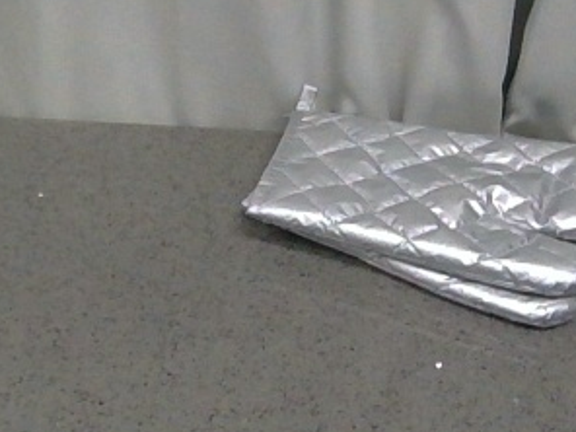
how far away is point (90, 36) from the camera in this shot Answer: Around 0.601 metres.
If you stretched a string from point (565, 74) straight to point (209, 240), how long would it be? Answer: roughly 0.316 metres
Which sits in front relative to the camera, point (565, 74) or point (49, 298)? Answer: Point (49, 298) sits closer.
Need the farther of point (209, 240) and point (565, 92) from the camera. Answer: It's point (565, 92).
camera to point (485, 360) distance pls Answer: Point (485, 360) sits about 0.473 metres away.
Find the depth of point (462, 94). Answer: 0.644 metres.
